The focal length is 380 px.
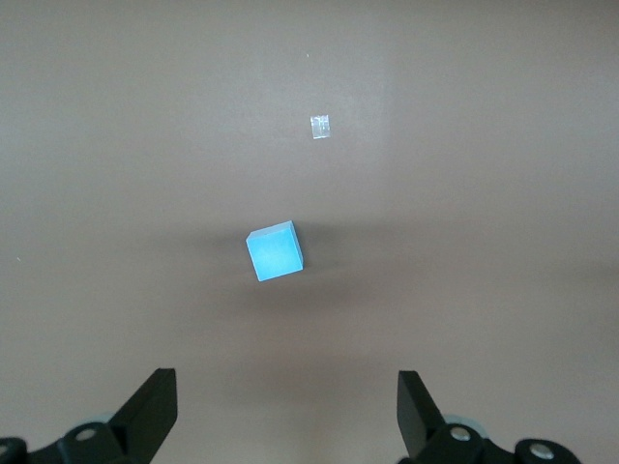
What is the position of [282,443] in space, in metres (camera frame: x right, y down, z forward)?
(-0.049, 0.346, 0.621)

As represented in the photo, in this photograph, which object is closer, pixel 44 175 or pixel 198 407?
pixel 44 175

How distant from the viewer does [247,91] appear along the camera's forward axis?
0.508 m

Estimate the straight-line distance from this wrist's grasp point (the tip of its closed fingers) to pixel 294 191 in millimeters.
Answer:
395

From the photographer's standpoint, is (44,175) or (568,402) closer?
(44,175)

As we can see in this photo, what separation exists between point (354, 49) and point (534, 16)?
0.245 meters

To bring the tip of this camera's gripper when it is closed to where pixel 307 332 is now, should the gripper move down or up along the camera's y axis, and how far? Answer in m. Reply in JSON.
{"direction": "down", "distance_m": 0.087}

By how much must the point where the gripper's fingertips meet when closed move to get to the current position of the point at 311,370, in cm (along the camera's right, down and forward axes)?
(0.9, 15.2, 43.1)

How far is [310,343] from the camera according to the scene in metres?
0.586

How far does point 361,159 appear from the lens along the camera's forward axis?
531 mm

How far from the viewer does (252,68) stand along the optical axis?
0.502 metres

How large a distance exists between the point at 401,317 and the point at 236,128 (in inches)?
14.71

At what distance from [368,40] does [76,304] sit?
0.570 metres

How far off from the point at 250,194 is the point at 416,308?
0.305 metres

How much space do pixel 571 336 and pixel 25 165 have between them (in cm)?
86.1

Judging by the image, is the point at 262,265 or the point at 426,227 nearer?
the point at 262,265

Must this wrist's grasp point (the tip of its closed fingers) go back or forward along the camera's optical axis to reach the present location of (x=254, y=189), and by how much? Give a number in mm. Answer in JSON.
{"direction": "forward", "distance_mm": 372}

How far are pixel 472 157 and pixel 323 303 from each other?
30.5 centimetres

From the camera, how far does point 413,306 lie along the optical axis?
1.897ft

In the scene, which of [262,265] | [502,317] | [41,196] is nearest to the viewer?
[262,265]

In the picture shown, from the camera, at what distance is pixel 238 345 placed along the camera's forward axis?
1.915ft

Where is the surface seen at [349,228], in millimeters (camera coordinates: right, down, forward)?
(54, -11, 551)

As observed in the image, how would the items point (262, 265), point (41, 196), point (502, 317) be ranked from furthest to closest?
point (502, 317), point (41, 196), point (262, 265)

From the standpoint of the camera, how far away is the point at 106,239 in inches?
21.43

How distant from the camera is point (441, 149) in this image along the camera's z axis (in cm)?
53.1

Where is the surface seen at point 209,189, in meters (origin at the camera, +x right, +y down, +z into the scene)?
(-0.147, -0.066, 0.534)

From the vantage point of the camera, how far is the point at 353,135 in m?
0.524
